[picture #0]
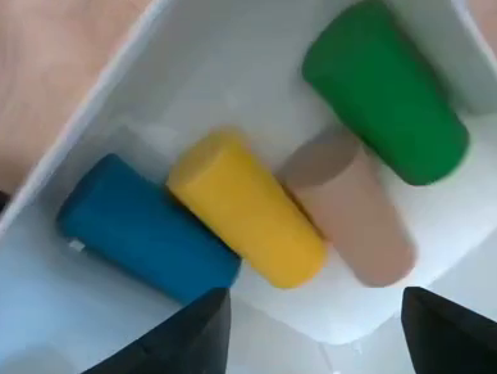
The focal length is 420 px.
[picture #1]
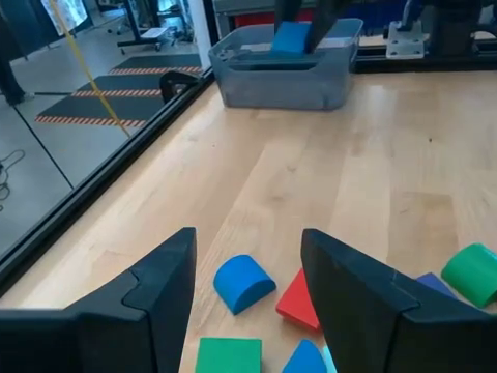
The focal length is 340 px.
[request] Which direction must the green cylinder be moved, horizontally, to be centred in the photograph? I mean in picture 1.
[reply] left
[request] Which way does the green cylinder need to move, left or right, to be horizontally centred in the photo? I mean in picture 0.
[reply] left
